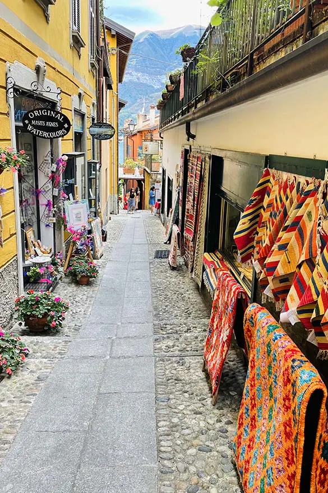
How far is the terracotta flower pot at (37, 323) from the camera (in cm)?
571.9
